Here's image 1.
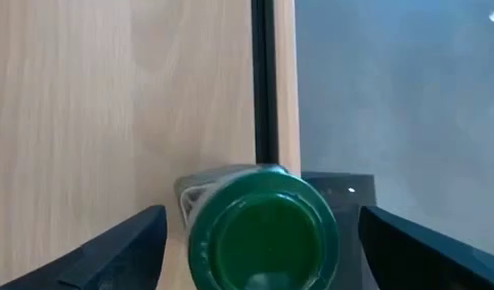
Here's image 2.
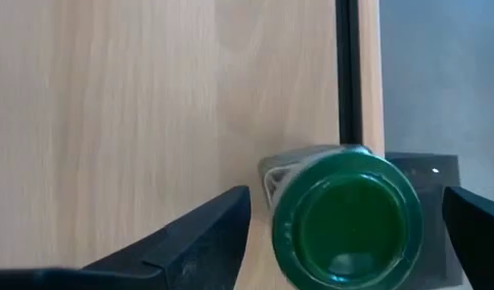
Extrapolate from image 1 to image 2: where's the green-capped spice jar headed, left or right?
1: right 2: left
1
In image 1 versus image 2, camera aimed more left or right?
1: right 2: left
1
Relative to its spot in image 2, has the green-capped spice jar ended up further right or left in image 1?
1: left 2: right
1
